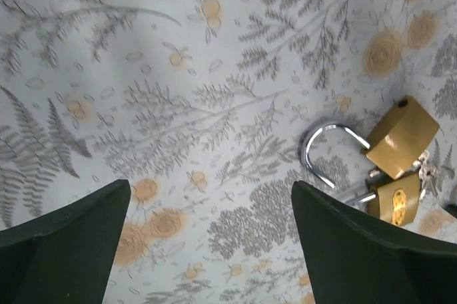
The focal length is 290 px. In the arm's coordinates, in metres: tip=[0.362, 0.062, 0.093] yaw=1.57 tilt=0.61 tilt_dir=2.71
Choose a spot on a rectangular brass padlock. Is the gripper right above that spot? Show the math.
Rectangular brass padlock: pixel (402, 134)
Going straight down, the gripper lands at: (181, 138)
Gap right in the picture ≈ 0.198 m
Gap up in the picture ≈ -0.006 m
Picture right, in the arm's axes = (cos(yaw), sin(yaw)) = (cos(1.57), sin(1.57)) = (0.001, 1.000)
Picture up, in the arm's axes = (-sin(yaw), cos(yaw)) = (-1.000, 0.001)
Move = gap right × picture right + gap up × picture up = 0.198 × (0.001, 1.000) + (-0.006) × (-1.000, 0.001) = (0.006, 0.198) m
Goal = tip + move = (0.362, 0.062) + (0.006, 0.198) = (0.368, 0.260) m
Length of the move = √(0.006² + 0.198²) = 0.198 m
Lined up (within 0.02 m)? 0.198 ≥ 0.02, so no
